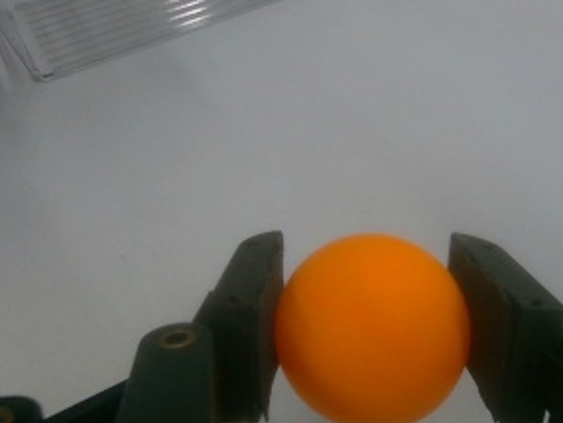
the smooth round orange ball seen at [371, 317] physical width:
0.036m.
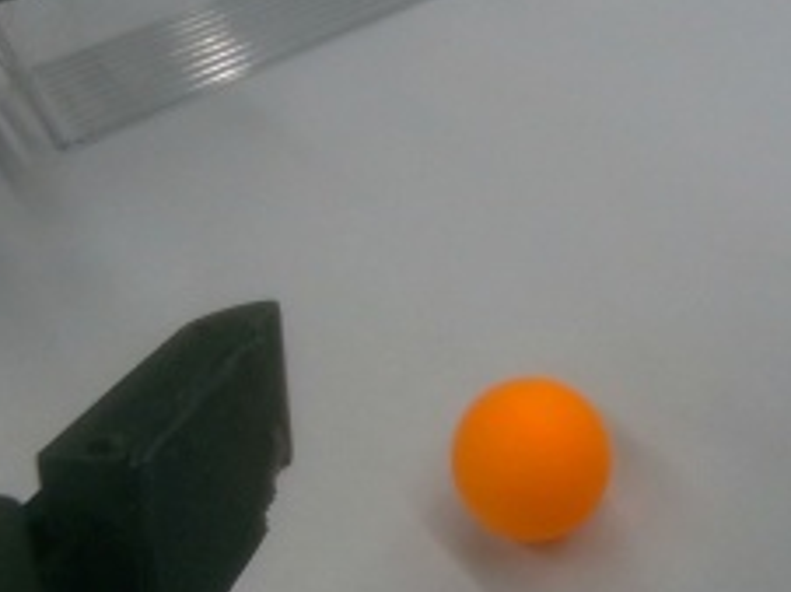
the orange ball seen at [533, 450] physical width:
0.038m.
